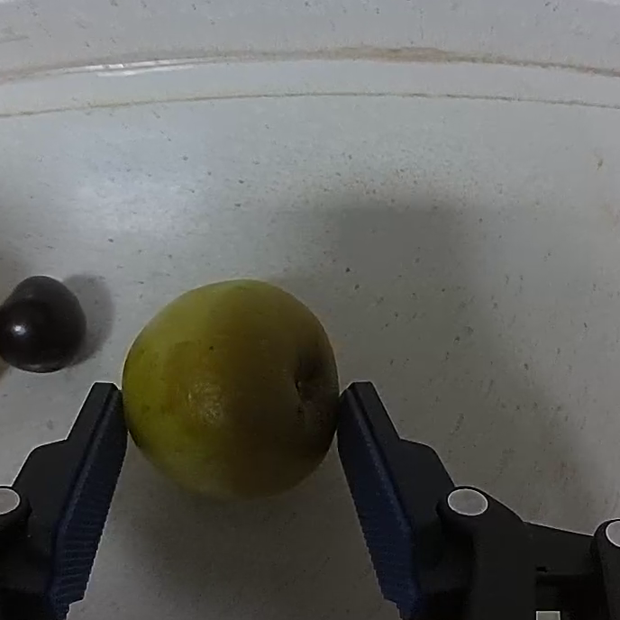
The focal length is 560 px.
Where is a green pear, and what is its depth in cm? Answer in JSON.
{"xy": [231, 380], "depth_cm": 10.0}
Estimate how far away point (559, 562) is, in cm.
6.3
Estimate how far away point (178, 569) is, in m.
0.122
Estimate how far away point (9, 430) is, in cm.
14.6
